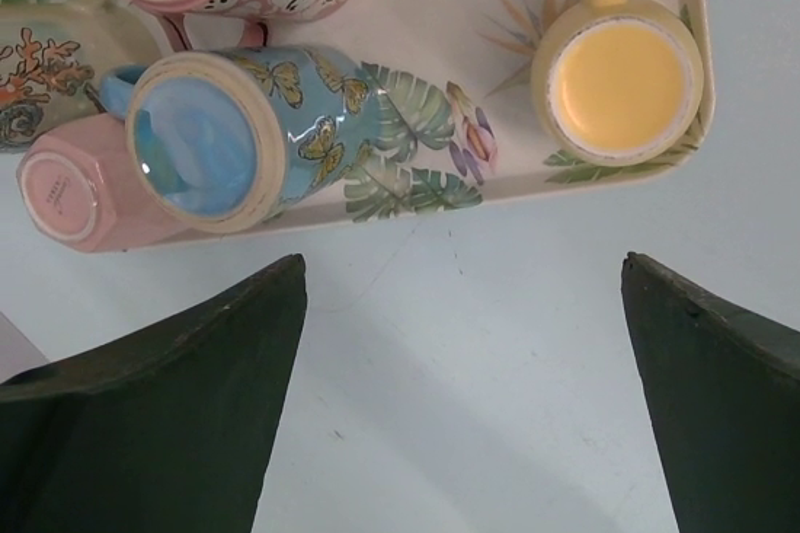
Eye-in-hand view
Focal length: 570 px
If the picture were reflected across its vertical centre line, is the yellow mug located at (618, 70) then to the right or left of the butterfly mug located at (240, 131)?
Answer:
left
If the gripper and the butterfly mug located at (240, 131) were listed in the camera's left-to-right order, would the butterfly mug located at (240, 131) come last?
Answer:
no
